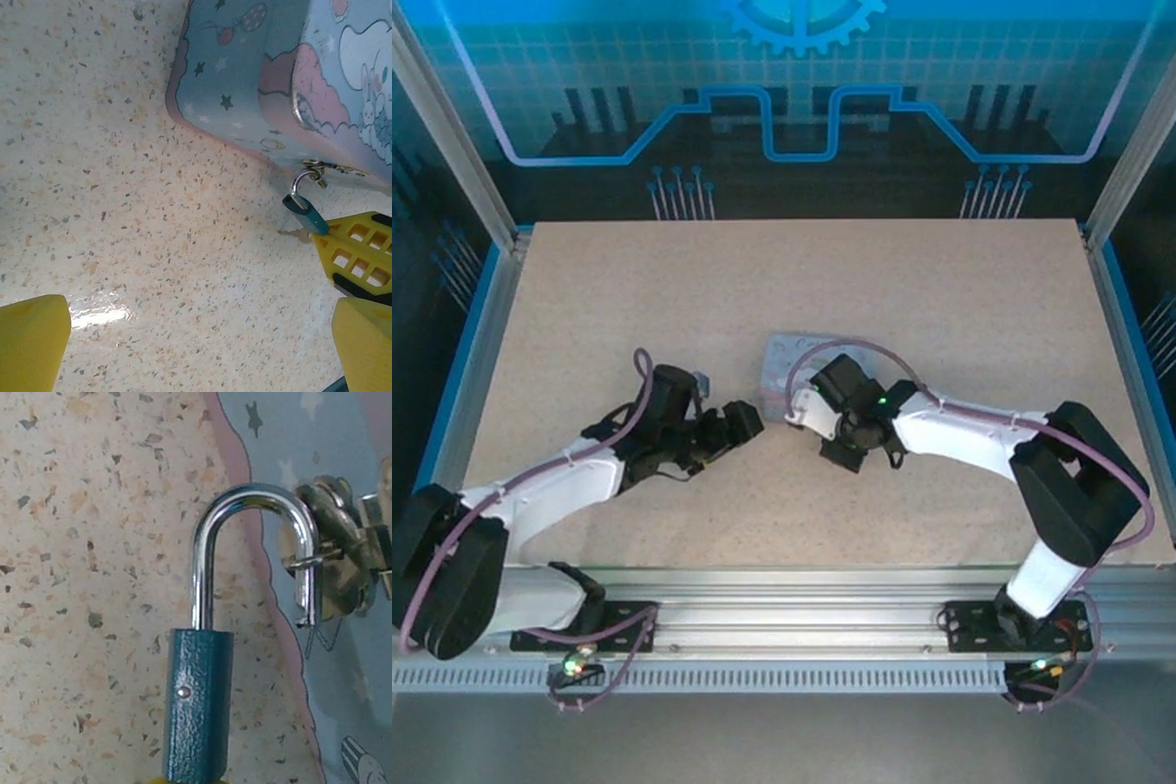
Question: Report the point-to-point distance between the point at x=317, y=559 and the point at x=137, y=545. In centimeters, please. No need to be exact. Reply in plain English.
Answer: About 5 cm, straight-line.

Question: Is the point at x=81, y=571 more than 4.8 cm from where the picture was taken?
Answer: yes

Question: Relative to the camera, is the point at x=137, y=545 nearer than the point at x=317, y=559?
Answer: no

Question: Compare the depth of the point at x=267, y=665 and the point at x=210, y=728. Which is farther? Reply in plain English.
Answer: The point at x=267, y=665 is deeper.

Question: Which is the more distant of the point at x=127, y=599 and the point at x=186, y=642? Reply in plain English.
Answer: Farther: the point at x=127, y=599

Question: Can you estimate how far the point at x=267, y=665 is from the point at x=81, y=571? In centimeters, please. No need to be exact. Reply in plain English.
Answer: 5 cm or so.

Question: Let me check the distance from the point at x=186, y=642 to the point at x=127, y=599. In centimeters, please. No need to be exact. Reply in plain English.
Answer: Just about 4 cm.

